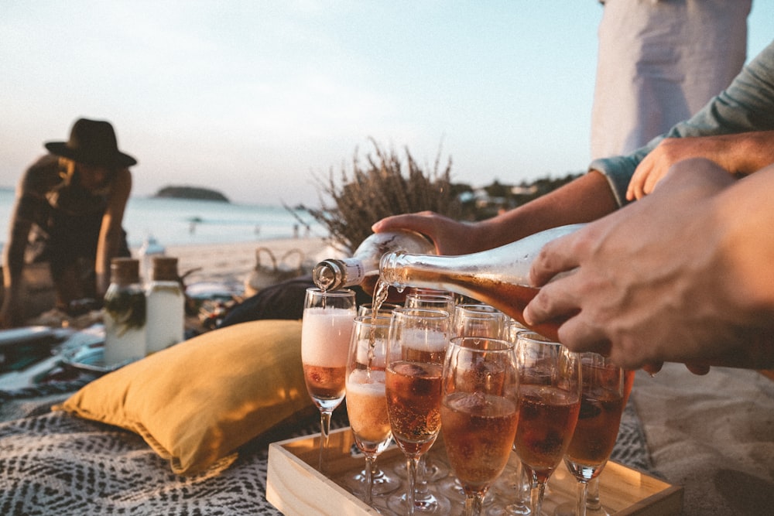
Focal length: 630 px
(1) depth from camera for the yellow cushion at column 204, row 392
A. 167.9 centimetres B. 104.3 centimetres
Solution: B
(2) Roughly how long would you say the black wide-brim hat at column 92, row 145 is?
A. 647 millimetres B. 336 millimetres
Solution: B
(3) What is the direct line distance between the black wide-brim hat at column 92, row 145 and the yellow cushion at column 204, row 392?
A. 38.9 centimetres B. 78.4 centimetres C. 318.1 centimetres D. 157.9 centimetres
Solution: D
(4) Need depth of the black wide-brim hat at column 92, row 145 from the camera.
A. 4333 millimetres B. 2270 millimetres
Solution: B
